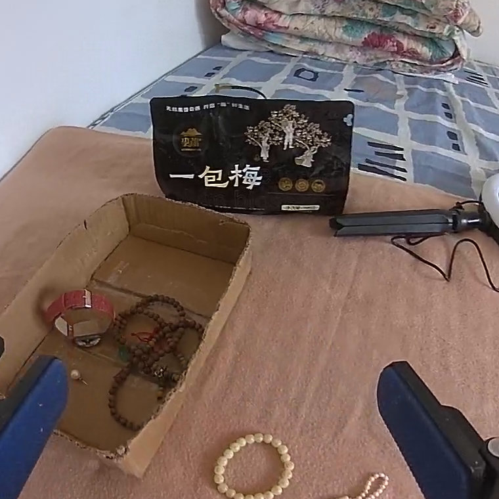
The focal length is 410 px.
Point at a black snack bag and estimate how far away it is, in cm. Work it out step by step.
Location: (254, 155)
Opposite edges: (152, 151), (351, 159)
Size in pixels = √((351 − 152)² + (159 − 151)²) = 199 px
Physical size ≈ 23.6 cm
Depth = focal length × physical size ÷ size in pixels = 410 × 23.6 ÷ 199 = 48.6 cm
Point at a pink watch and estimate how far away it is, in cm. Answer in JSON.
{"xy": [77, 307], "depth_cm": 33.5}
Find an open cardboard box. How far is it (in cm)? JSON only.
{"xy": [216, 314], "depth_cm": 32.3}
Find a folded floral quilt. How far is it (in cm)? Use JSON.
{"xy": [339, 6], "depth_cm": 90.7}
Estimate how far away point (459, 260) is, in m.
0.432
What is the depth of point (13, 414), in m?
0.079
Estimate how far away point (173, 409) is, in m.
0.293
